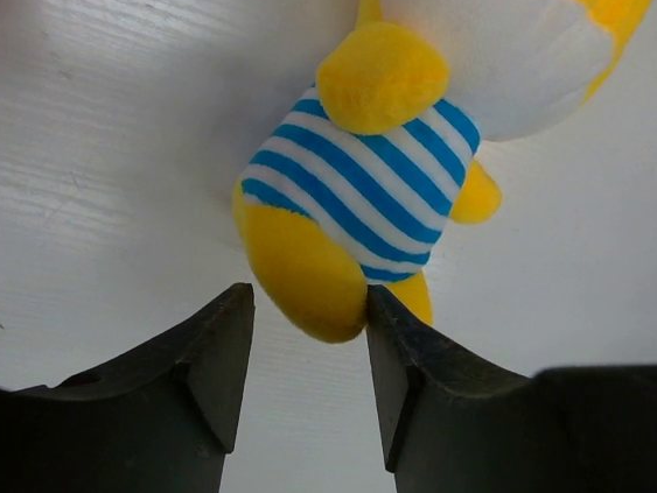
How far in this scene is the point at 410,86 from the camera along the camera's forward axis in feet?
0.40

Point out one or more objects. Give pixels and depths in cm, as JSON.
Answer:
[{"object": "blue-striped yellow toy", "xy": [358, 178], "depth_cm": 13.7}]

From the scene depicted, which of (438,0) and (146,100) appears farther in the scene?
(146,100)

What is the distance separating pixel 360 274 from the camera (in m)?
0.14

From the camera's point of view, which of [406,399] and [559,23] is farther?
[559,23]

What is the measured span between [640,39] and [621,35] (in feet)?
0.44

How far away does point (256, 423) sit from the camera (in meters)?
0.25

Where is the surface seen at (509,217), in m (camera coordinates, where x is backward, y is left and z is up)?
(-0.248, -0.098, 0.016)

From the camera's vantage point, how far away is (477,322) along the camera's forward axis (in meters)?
0.27

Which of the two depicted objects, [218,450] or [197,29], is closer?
[218,450]

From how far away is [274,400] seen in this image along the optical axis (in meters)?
0.25

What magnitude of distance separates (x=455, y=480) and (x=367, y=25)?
4.82 inches

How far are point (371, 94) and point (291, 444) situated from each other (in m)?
0.21

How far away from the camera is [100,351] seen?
0.21 meters

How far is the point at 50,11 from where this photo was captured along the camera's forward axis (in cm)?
15.8

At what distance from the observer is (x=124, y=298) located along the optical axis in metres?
0.20

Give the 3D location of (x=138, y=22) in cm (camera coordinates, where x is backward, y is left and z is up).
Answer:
(-16.7, 7.1, 8.3)

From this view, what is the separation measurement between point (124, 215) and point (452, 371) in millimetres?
159
